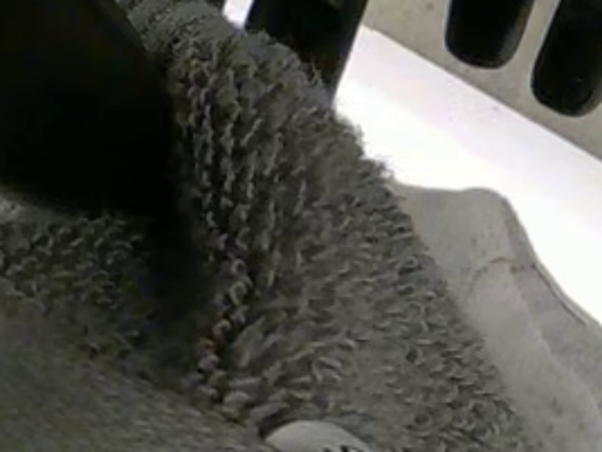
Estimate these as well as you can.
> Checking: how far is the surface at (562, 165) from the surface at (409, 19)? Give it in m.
0.197
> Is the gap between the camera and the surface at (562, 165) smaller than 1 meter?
yes
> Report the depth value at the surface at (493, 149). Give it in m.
0.625
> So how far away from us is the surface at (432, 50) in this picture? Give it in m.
0.753
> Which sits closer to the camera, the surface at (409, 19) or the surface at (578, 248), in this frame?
surface at (578, 248)
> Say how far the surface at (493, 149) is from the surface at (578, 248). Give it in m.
0.115
